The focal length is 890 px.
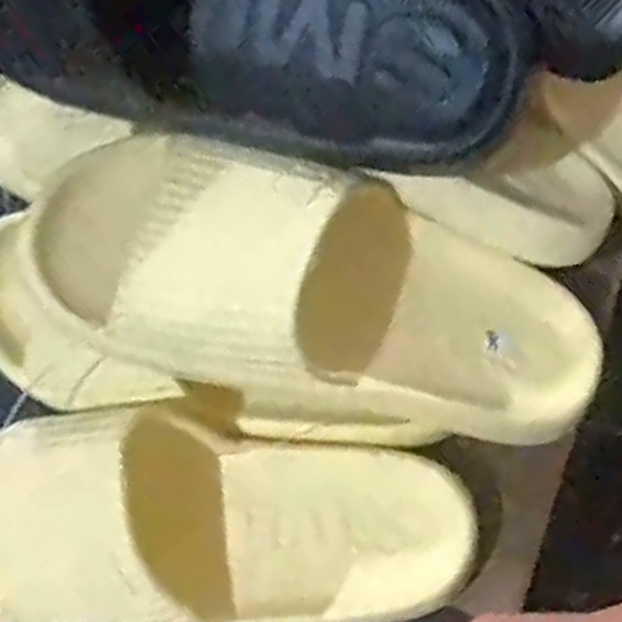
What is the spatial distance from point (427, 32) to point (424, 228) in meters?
0.084

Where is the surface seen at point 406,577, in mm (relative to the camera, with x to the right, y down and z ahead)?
(45, 126, 404)

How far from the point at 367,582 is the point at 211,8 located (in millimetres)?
252

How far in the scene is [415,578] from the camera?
0.403 metres

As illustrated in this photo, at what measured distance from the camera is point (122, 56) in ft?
1.291

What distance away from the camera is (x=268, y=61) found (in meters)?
0.393

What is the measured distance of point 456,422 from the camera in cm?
40.2

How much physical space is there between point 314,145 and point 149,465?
0.495 feet

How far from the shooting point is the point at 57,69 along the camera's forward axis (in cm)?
41.0

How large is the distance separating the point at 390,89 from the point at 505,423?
0.151 metres

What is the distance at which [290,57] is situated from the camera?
15.41 inches

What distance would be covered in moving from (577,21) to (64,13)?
20.3 centimetres

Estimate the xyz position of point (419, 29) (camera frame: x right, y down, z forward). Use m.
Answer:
(0.046, -0.109, 0.376)

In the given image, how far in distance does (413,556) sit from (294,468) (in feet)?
0.230

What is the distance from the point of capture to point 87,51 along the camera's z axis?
0.395 m

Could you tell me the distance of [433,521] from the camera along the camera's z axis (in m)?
0.409

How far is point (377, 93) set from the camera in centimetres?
38.4

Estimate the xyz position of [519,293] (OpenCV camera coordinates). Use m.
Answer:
(0.099, -0.008, 0.419)
